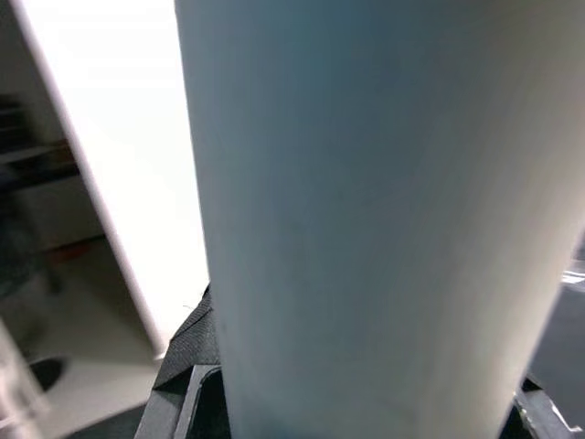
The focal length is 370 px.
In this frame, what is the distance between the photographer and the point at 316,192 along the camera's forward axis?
4.9 centimetres

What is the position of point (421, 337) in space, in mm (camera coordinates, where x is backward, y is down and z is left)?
(-54, 18, -19)

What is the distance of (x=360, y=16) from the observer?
42mm

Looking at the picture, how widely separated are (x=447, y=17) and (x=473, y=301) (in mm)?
37

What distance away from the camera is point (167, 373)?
7.0 centimetres

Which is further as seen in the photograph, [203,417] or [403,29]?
[203,417]

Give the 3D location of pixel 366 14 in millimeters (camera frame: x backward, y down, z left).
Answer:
(-42, -23, -8)

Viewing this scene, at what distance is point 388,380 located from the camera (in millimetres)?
58

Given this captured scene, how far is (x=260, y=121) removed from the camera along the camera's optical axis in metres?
0.049

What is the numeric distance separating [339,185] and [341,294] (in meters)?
0.016

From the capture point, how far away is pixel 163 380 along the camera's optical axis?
6.9 cm

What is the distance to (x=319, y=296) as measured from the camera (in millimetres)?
53

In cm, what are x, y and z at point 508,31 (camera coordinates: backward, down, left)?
(-4.2, -2.1, -2.4)

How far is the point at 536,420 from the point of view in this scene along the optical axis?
0.216ft

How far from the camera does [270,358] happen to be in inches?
2.38

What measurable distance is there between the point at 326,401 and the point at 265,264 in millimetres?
26

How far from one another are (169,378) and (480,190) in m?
0.062

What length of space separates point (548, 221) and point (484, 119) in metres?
0.019

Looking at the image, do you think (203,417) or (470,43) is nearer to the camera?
(470,43)
